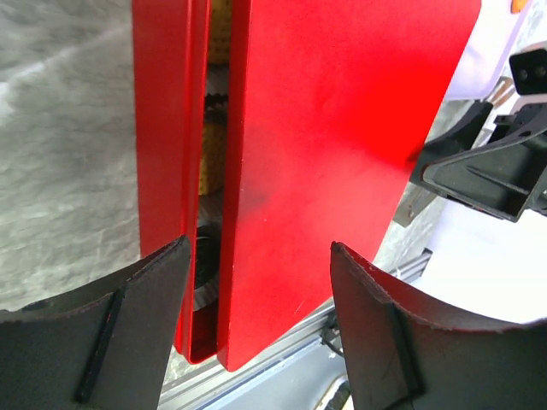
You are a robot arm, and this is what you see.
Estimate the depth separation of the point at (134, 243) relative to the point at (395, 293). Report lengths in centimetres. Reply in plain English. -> The camera's distance to the point at (134, 243) is greater than its distance to the point at (395, 293) by 14 cm.
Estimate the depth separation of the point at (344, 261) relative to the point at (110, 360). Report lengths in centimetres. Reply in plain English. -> The camera's distance to the point at (344, 261) is greater than its distance to the point at (110, 360) by 4 cm.
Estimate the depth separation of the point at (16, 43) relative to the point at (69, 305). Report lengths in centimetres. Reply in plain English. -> The camera's distance to the point at (16, 43) is greater than its distance to the point at (69, 305) by 6 cm.
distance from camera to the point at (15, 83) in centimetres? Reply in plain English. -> The distance between the lens and the point at (15, 83) is 14 cm.
